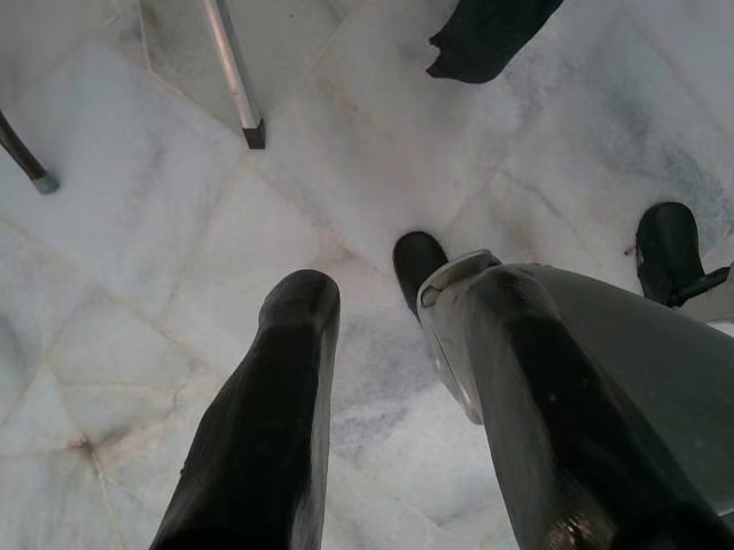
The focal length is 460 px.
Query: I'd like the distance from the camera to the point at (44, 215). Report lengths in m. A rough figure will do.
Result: 0.62 meters
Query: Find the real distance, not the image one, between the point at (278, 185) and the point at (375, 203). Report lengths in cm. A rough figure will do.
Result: 13 centimeters
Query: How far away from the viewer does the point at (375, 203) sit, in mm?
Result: 595 millimeters
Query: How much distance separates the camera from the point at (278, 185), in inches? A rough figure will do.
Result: 24 inches
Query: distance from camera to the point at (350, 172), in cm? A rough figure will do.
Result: 59 centimeters
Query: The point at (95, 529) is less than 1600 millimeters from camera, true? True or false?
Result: true
